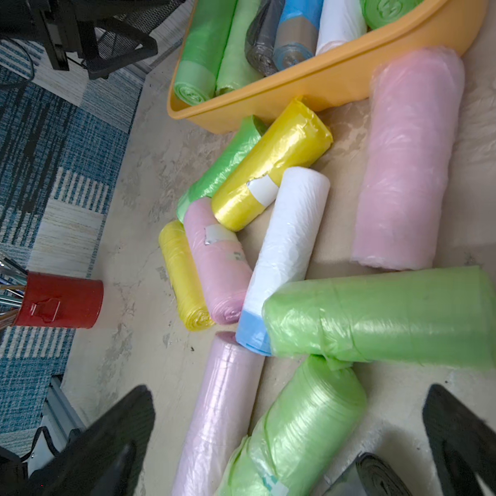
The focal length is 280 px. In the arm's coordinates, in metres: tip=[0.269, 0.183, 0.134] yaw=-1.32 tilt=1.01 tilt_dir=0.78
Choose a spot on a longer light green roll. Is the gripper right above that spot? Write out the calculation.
Longer light green roll: pixel (303, 429)
Where the gripper would land: (404, 384)
Gap right in the image: about -0.051 m
Gap up in the image: about -0.025 m
Image right, in the arm's axes = (cos(yaw), sin(yaw)) = (cos(-1.32), sin(-1.32)) = (0.248, -0.969)
Image up, in the arm's axes = (-sin(yaw), cos(yaw)) = (0.969, 0.248)
Move = gap right * image right + gap up * image up = -0.051 * (0.248, -0.969) + (-0.025) * (0.969, 0.248) = (-0.037, 0.043) m
Goal = tip + move = (0.269, 0.183) + (-0.037, 0.043) = (0.232, 0.226) m
Distance to move = sqrt((-0.037)^2 + 0.043^2) = 0.057 m
Lined up (within 0.02 m)? 0.057 >= 0.02, so no
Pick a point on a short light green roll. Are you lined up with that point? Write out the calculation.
Short light green roll: pixel (385, 317)
Where the gripper would land: (404, 384)
Gap right in the image: about 0.009 m (measured in the arm's xy plane; from this camera angle, the point appears left of the landing spot)
Gap up in the image: about 0.035 m
Image right, in the arm's axes = (cos(yaw), sin(yaw)) = (cos(-1.32), sin(-1.32)) = (0.248, -0.969)
Image up, in the arm's axes = (-sin(yaw), cos(yaw)) = (0.969, 0.248)
Move = gap right * image right + gap up * image up = 0.009 * (0.248, -0.969) + 0.035 * (0.969, 0.248) = (0.036, 0.000) m
Goal = tip + move = (0.269, 0.183) + (0.036, 0.000) = (0.305, 0.183) m
Distance to move = sqrt(0.036^2 + 0.000^2) = 0.036 m
Lined up (within 0.02 m)? 0.036 >= 0.02, so no
